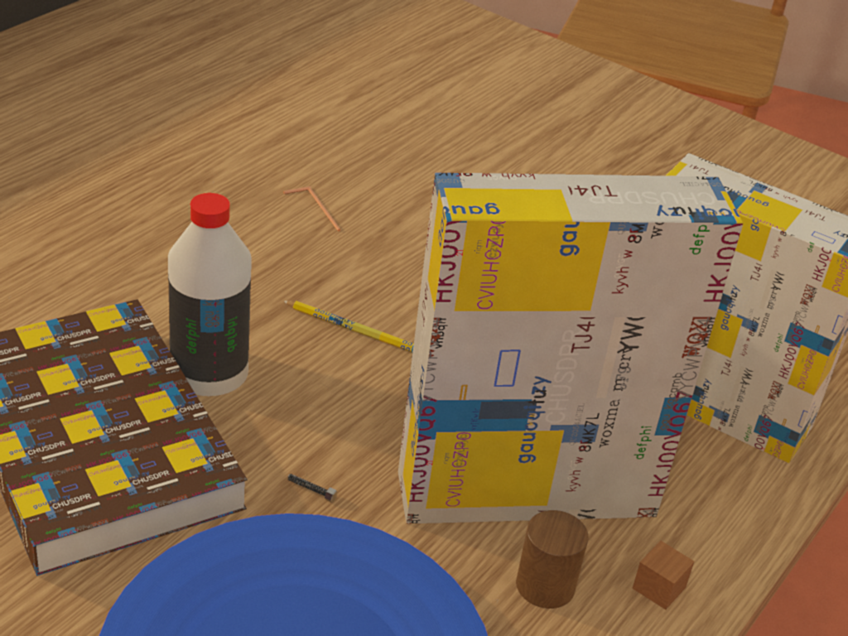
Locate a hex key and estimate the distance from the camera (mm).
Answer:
(317, 200), 1370 mm

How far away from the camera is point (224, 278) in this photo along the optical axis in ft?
3.495

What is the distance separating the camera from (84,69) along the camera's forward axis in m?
1.532

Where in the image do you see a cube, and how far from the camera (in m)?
[662, 575], 0.992 m

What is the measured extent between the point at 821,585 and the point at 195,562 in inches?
62.80

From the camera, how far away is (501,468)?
40.15 inches

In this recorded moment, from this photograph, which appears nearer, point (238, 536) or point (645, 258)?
point (645, 258)

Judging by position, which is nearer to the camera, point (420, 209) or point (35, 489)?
point (35, 489)

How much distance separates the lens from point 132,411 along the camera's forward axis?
1.066m

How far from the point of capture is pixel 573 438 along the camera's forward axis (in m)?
1.010

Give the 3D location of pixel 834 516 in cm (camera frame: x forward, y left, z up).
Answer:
(244.3, -72.8, -35.2)

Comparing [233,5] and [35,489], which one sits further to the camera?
[233,5]

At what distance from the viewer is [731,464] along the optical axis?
44.64 inches

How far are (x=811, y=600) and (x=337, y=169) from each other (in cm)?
128.8

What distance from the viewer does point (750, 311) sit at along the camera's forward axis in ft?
3.568

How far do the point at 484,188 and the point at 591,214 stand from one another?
0.072 metres

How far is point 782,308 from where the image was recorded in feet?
3.509

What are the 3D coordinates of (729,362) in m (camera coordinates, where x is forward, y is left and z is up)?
(1.123, -0.249, -0.036)

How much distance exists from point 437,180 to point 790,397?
38.1cm
